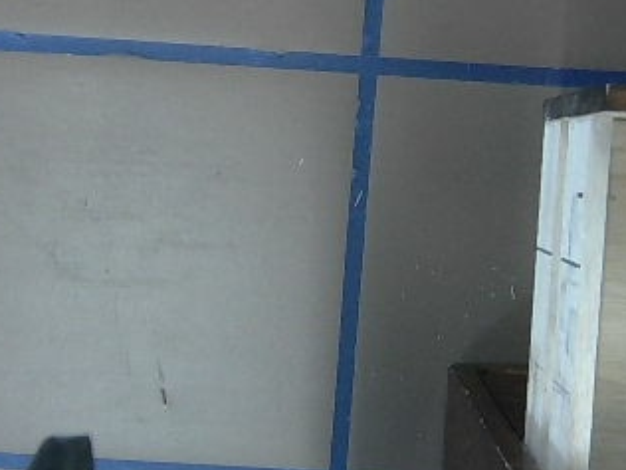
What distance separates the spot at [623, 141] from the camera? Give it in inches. 15.3in
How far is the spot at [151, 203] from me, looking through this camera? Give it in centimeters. 51.3cm
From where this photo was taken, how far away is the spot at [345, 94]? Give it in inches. 19.9in
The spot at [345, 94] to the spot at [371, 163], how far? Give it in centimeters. 4.1cm
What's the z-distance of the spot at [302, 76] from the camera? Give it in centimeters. 50.4cm
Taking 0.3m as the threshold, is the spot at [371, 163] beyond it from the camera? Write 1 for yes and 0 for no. 1
